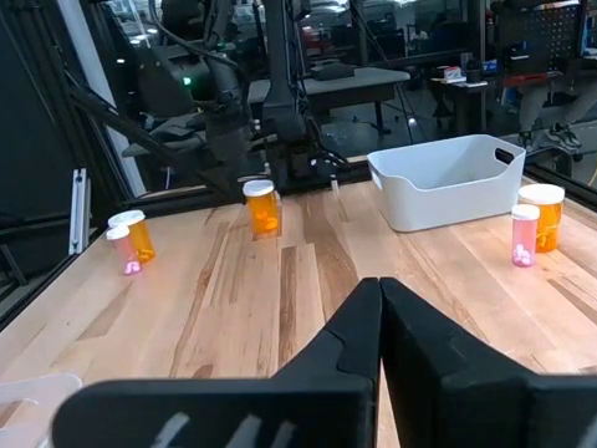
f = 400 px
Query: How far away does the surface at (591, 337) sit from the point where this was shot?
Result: Looks like 294 millimetres.
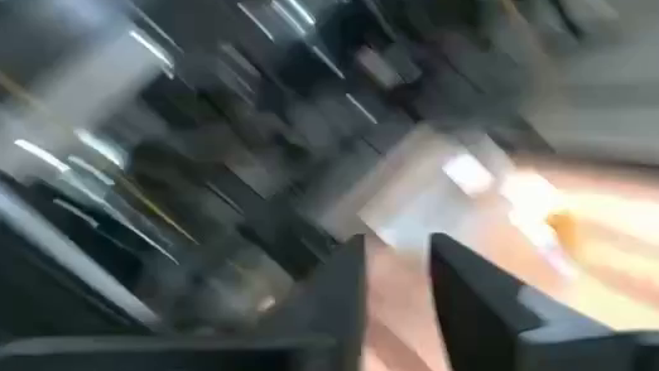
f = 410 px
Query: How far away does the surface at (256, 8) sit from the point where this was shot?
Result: Looks like 2517 millimetres.
